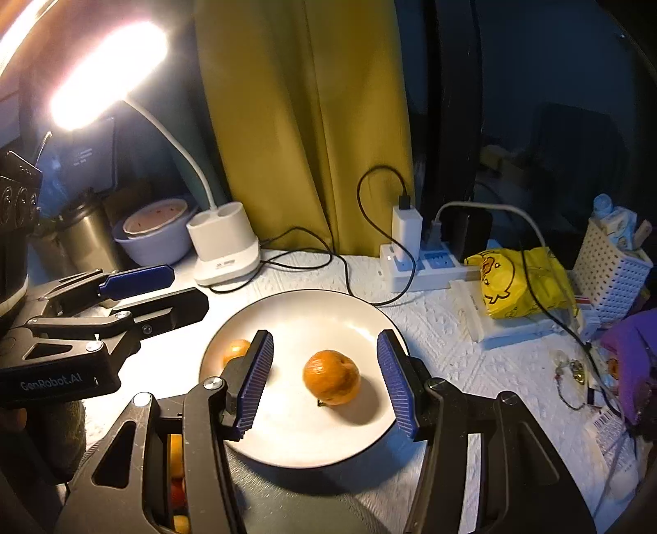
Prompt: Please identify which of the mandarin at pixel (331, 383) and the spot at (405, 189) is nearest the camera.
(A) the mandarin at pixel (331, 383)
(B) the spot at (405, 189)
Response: (A) the mandarin at pixel (331, 383)

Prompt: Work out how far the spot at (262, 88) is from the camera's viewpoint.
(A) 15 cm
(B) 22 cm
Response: (B) 22 cm

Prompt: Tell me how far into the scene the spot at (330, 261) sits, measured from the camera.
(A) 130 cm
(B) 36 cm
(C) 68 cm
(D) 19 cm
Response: (B) 36 cm

